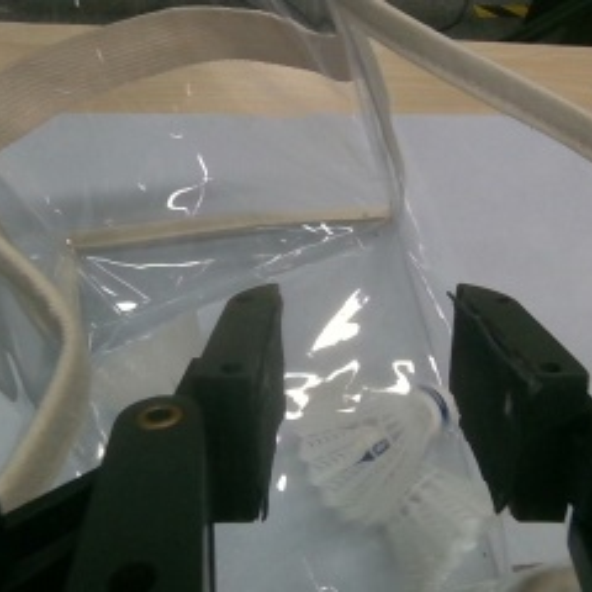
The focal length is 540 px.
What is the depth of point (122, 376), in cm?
27.6
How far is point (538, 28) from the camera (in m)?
1.431
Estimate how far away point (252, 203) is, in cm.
33.2
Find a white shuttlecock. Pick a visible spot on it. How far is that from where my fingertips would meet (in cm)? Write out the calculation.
Where the fingertips would meet: pixel (365, 326), depth ≈ 11.2 cm
White shuttlecock: pixel (363, 442), depth ≈ 28.8 cm
Forward = object depth - fingertip depth = 28.8 - 11.2 = 17.6 cm
Right of the fingertips ≈ 1.6 cm
Down from the fingertips ≈ 7.3 cm
Straight-line distance = √(forward² + right² + down²) = √(17.6² + 1.6² + 7.3²) = 19.1 cm
